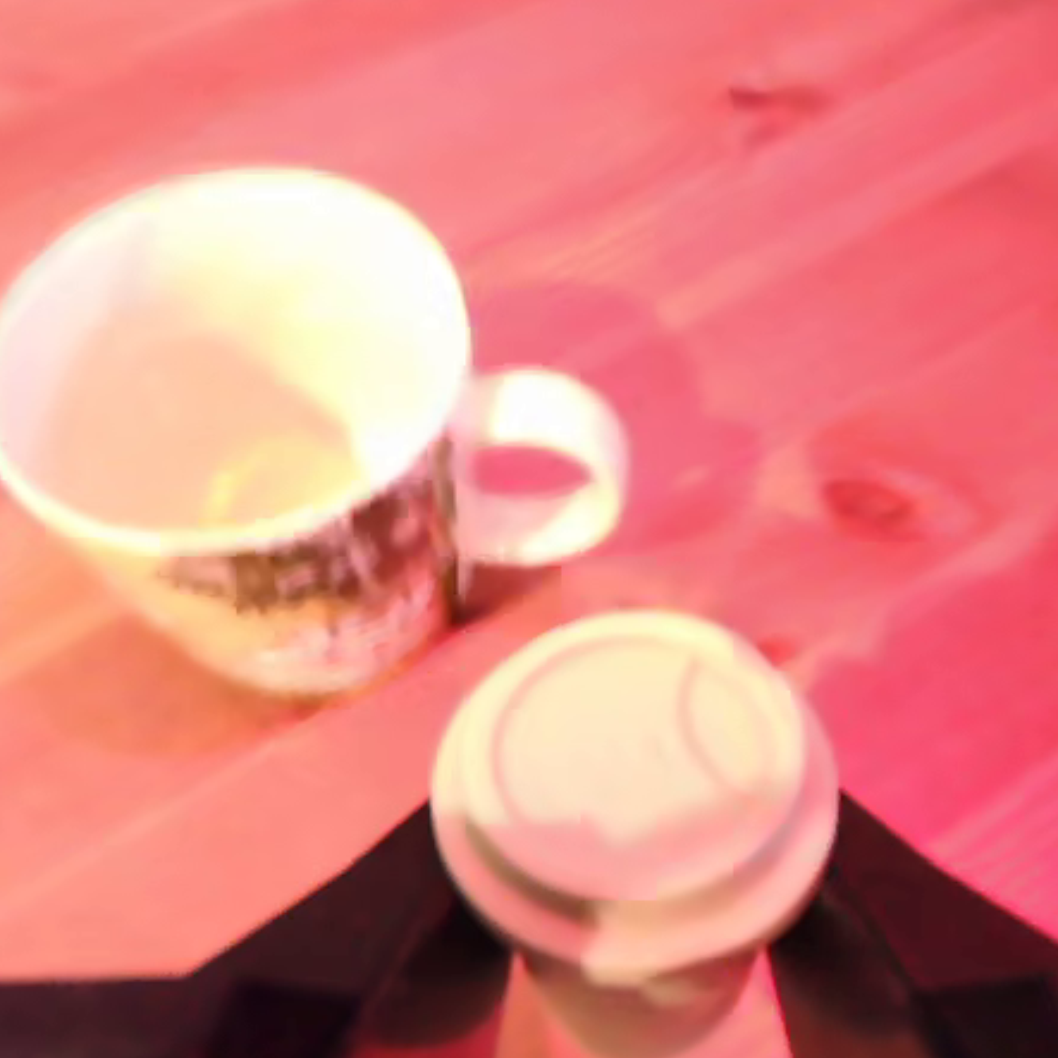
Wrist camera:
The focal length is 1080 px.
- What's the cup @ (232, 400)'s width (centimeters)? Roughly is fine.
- 10 cm, roughly.
